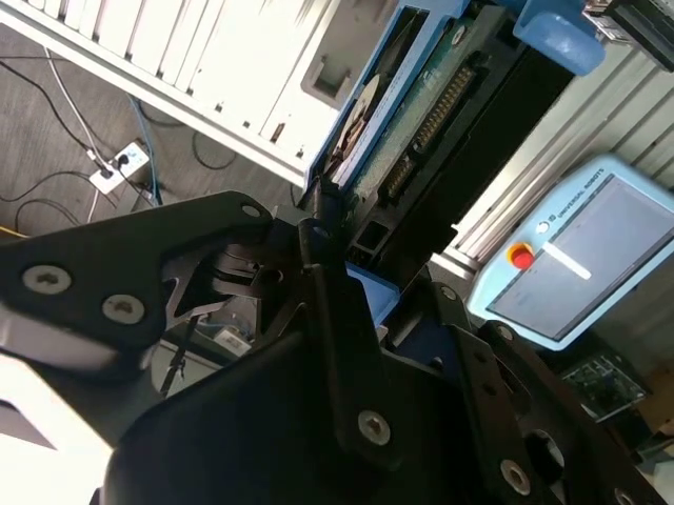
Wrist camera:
So how far away from us is the disk located at (362,107) in this picture in meters? Answer in JSON.
=> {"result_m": 0.173}
Okay, the point at (533,74) versus the point at (666,294): which one's closer to the camera? Answer in JSON.
=> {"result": "point at (533,74)"}
Which is farther out, the point at (262,359) or the point at (659,125)? Answer in JSON.
=> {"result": "point at (659,125)"}
